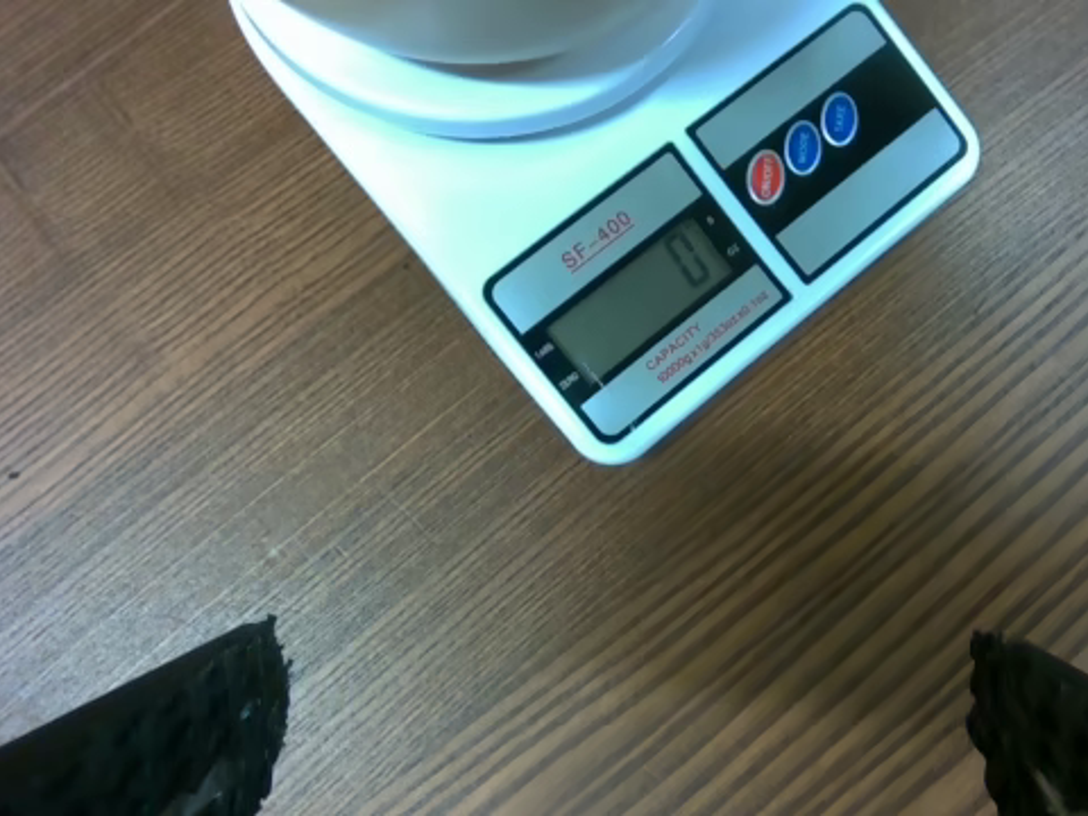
- i wonder if the display near [676, 270] is wider than 3 cm
(Y/N)
- N
